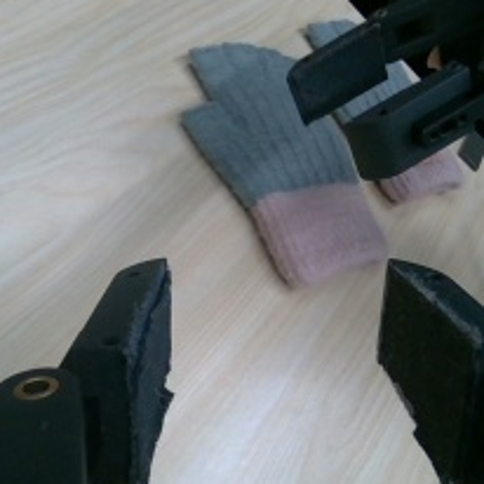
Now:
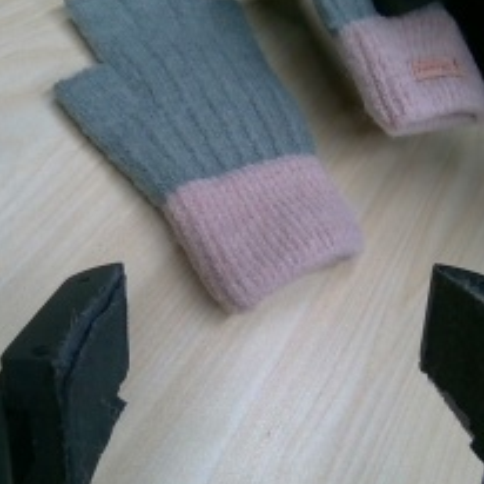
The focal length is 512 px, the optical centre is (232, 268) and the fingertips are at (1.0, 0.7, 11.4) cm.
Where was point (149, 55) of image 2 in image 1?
[244, 97]
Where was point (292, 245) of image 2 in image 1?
[342, 246]
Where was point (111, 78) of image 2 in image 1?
[220, 112]
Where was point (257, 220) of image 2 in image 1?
[318, 225]
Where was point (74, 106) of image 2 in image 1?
[194, 130]
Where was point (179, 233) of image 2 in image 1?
[263, 228]
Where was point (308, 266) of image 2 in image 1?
[351, 262]
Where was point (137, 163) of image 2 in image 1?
[237, 175]
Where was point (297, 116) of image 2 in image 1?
[345, 155]
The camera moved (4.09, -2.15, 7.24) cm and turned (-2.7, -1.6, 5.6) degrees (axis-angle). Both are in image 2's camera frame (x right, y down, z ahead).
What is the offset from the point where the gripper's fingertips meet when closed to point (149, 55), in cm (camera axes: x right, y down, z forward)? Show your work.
Same point in image 1: (244, 97)
Lens distortion: small
With the camera's turn undone = (244, 97) rotated by (2.7, 1.6, -5.6) degrees = (240, 69)
Disparity in x = 240 - 149 = 91 px
Pixels from centre = 240 - 232 = 8 px
Depth = (focal length * move right - pixels from centre * move ahead) / disparity = (512 * 4.09 - 8 * 7.24) / 91 = (2094.08 - 57.92) / 91 = 2036.16 / 91 = 22.4 cm
Right of the camera = (x - centre x) * depth / focal length = (149 - 232) * 22.4 / 512 = -3.6 cm
Down from the camera = (y - centre y) * depth / focal length = (55 - 268) * 22.4 / 512 = -9.3 cm
From the fingertips = (right, down, depth) - fingertips = (-3.6, -9.3, 22.4) - (1.0, 0.7, 11.4) = (-4.6, -10.0, 11.0) cm
Between the fingers? no
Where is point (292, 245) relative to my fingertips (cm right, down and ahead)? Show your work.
Same point in image 1: (342, 246)
Lens distortion: small
With the camera's turn undone = (342, 246) rotated by (2.7, 1.6, -5.6) degrees = (354, 210)
Disparity in x = 354 - 292 = 62 px
Pixels from centre = 354 - 232 = 122 px
Depth = (focal length * move right - pixels from centre * move ahead) / disparity = (512 * 4.09 - 122 * 7.24) / 62 = (2094.08 - 883.28) / 62 = 1210.8 / 62 = 19.5 cm
Right of the camera = (x - centre x) * depth / focal length = (292 - 232) * 19.5 / 512 = 2.3 cm
Down from the camera = (y - centre y) * depth / focal length = (245 - 268) * 19.5 / 512 = -0.9 cm
From the fingertips = (right, down, depth) - fingertips = (2.3, -0.9, 19.5) - (1.0, 0.7, 11.4) = (1.3, -1.6, 8.1) cm
Between the fingers? no
